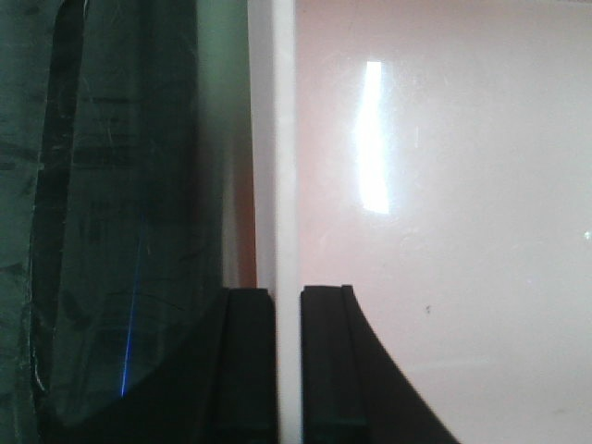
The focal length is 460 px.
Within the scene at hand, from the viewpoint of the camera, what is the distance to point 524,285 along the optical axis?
208mm

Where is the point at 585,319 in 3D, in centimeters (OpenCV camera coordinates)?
(13.6, 5.4, 20.9)

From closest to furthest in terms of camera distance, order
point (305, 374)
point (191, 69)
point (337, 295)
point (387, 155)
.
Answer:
point (305, 374) < point (337, 295) < point (387, 155) < point (191, 69)

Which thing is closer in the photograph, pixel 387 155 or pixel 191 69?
pixel 387 155

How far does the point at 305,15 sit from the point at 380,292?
0.129 meters

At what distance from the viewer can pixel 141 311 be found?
23.5cm

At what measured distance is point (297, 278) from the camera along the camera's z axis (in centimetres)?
10.6

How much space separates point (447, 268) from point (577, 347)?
7.2cm

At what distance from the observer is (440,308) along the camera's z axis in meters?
0.202

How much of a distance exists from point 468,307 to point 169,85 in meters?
0.204

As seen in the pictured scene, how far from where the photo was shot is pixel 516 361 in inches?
8.22

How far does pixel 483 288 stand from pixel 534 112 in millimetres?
85

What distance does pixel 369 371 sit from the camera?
0.261ft

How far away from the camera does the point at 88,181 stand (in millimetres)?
251

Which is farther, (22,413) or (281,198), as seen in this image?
(22,413)

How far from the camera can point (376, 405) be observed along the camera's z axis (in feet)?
0.233

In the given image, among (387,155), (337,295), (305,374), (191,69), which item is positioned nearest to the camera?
(305,374)

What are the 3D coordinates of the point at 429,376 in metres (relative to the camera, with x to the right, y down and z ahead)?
(0.065, 0.079, 0.206)

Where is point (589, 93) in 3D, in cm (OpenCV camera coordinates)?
(13.1, -4.6, 19.9)

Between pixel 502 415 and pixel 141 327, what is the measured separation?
0.580ft

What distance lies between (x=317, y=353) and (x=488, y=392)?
0.539ft

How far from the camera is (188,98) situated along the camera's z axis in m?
0.275

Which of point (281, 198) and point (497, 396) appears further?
point (497, 396)
